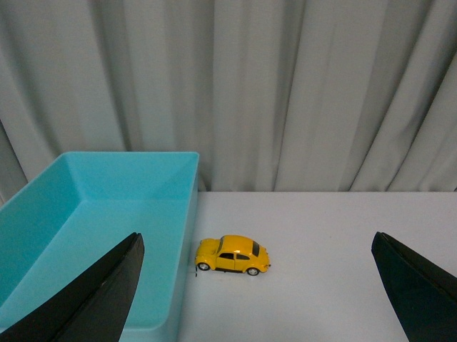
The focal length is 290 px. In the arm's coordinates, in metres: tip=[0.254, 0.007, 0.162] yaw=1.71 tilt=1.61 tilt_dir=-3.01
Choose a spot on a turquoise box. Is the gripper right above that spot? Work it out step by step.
Turquoise box: at (92, 228)
Where the gripper would land: below the image
Offset right in the image ≈ -0.229 m
Offset up in the image ≈ 0.301 m
Image right, in the arm's axes = (cos(yaw), sin(yaw)) = (cos(1.71), sin(1.71)) = (-0.139, 0.990)
Image up, in the arm's axes = (-sin(yaw), cos(yaw)) = (-0.990, -0.139)
Move = offset right × image right + offset up × image up = -0.229 × (-0.139, 0.990) + 0.301 × (-0.990, -0.139) = (-0.266, -0.269) m
Goal = tip + move = (0.254, 0.007) + (-0.266, -0.269) = (-0.012, -0.262) m
Distance to move = √((-0.266)² + (-0.269)²) = 0.378 m
Lined up (within 0.02 m)? 0.378 ≥ 0.02, so no
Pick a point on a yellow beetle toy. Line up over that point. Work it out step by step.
Yellow beetle toy: at (233, 255)
Where the gripper would land: below the image
Offset right in the image ≈ 0.004 m
Offset up in the image ≈ 0.213 m
Image right, in the arm's axes = (cos(yaw), sin(yaw)) = (cos(1.71), sin(1.71)) = (-0.139, 0.990)
Image up, in the arm's axes = (-sin(yaw), cos(yaw)) = (-0.990, -0.139)
Move = offset right × image right + offset up × image up = 0.004 × (-0.139, 0.990) + 0.213 × (-0.990, -0.139) = (-0.211, -0.026) m
Goal = tip + move = (0.254, 0.007) + (-0.211, -0.026) = (0.043, -0.019) m
Distance to move = √((-0.211)² + (-0.026)²) = 0.213 m
Lined up already (within 0.02 m)? 0.213 ≥ 0.02, so no
